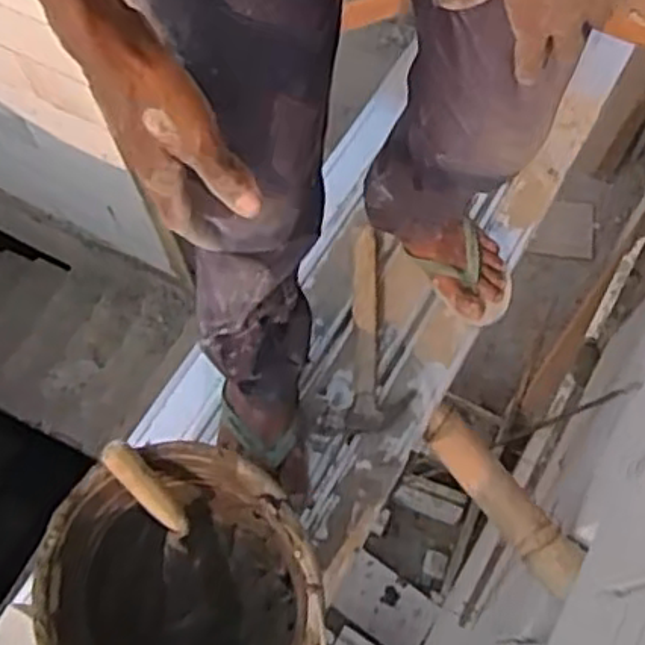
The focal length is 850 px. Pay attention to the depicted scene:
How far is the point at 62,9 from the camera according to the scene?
0.453 meters

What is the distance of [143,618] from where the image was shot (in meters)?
0.995

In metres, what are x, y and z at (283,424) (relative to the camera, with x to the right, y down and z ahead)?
(-0.045, 0.122, 1.087)

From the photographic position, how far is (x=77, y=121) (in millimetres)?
2573

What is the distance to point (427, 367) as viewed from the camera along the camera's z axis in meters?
1.153

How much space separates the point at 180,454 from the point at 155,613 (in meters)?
0.198

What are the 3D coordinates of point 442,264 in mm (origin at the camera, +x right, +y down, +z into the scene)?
(170, -85, 1169)

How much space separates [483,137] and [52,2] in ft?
1.278

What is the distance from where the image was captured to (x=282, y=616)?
3.190ft

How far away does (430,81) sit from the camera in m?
0.719

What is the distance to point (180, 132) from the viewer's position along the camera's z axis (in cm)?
50.3

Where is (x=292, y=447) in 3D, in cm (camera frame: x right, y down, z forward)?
(-3.3, 15.1, 109.5)

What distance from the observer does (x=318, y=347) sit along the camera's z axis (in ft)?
3.841

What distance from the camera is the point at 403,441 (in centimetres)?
112.1
